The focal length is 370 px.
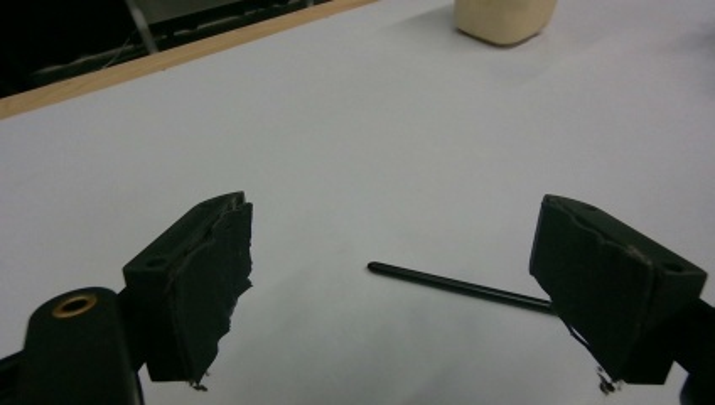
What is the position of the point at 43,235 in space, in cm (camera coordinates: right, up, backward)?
(-19.0, -2.0, -21.9)

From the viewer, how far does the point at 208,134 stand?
11.27 inches

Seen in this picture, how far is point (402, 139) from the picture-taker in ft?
0.902

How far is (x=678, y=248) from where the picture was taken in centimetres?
20.0

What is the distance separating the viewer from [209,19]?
197.9cm

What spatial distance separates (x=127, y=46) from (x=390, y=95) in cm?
204.2

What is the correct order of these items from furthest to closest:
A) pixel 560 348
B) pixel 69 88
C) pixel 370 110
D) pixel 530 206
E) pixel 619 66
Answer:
pixel 69 88 > pixel 619 66 > pixel 370 110 > pixel 530 206 > pixel 560 348

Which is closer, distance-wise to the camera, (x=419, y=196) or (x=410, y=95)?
(x=419, y=196)

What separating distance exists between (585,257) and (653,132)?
0.265m

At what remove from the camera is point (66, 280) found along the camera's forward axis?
196mm

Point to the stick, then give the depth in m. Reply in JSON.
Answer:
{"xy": [459, 287], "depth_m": 0.186}

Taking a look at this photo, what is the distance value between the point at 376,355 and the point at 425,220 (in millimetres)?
86

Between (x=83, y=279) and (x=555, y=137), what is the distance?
318mm

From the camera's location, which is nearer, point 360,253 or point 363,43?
point 360,253

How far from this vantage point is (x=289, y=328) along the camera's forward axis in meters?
0.175

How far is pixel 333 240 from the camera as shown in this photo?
211 mm

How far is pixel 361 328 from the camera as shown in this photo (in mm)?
175

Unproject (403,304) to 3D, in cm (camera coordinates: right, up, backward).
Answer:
(2.3, -5.1, -18.2)
